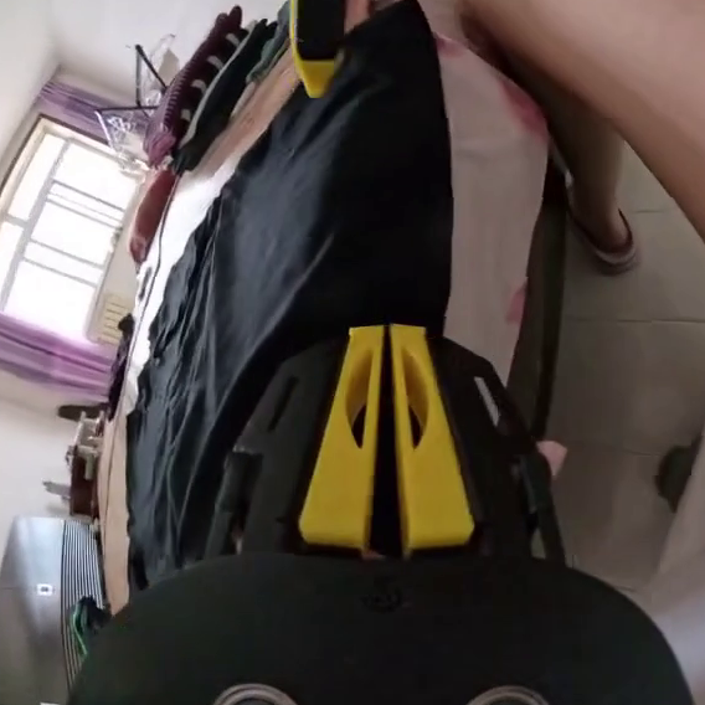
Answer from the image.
Operator: What's the distance to the point at (328, 490) from the camera position (inches)?
Robot: 3
Operator: What's the distance to the point at (267, 71) from the camera position (inches)?
Robot: 27
Operator: What's the distance to the point at (102, 202) from the camera position (inches)?
Robot: 180
Operator: What's the distance to the point at (88, 179) from the camera position (inches)?
Robot: 171
Operator: What's the distance to the point at (266, 502) from the camera position (inches)?
Robot: 3
Operator: What's the distance to the point at (443, 509) from the camera position (inches)?
Robot: 3
Operator: How far does the point at (88, 179) sit from the point at (443, 509) (inches)?
Robot: 262
